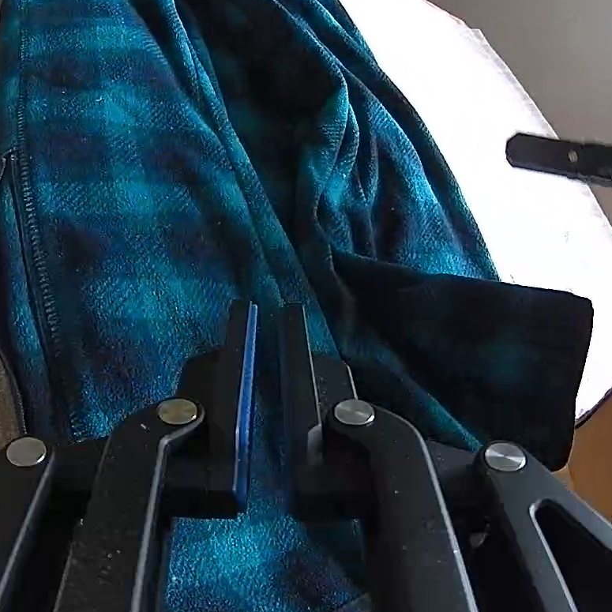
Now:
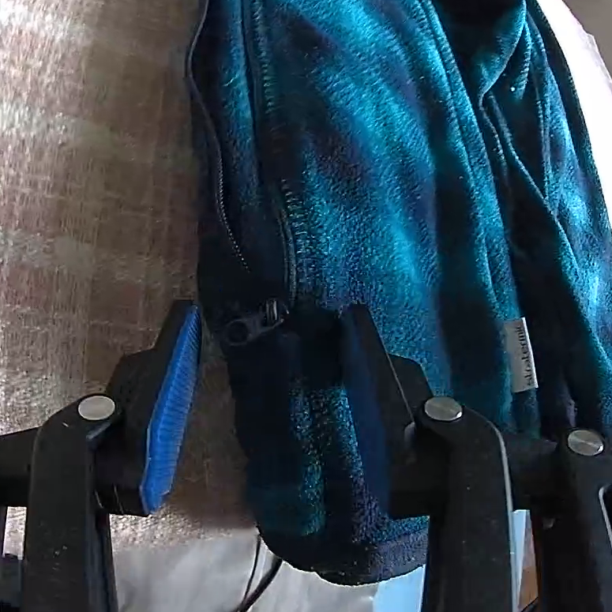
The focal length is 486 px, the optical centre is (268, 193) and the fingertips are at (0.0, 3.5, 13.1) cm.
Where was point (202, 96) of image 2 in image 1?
out of view
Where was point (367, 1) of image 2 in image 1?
[150, 166]
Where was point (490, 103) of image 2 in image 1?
[324, 205]
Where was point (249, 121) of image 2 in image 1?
[39, 350]
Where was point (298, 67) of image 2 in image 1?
[69, 288]
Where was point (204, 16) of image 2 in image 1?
out of view
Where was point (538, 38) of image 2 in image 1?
[375, 106]
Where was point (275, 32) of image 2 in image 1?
[51, 253]
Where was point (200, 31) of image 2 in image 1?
out of view
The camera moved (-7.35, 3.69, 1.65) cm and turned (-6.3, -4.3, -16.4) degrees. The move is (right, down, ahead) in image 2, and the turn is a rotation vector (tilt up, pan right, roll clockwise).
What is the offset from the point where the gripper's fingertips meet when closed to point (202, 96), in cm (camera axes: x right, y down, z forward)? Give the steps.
Same point in image 1: out of view, so can't triangulate
Estimated depth ≈ 14.6 cm
Right of the camera = (x − centre x) × depth ÷ focal length = (202 − 268) × 14.6 ÷ 486 = -2.0 cm
Down from the camera = (y − centre y) × depth ÷ focal length = (96 − 193) × 14.6 ÷ 486 = -2.9 cm
Offset = (right, down, depth) − fingertips = (-2.0, -2.9, 14.6) − (0.0, 3.5, 13.1) = (-2.0, -6.4, 1.5) cm
Between the fingers? no
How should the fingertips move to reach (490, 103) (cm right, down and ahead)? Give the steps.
Same point in image 1: (324, 205)
Lens distortion: too large to triangulate
Estimated depth ≈ 23.6 cm
Right of the camera ≈ 11.8 cm
Down from the camera ≈ -4.7 cm
Offset = (right, down, depth) − fingertips = (11.8, -4.7, 23.6) − (0.0, 3.5, 13.1) = (11.8, -8.2, 10.5) cm
Between the fingers? no
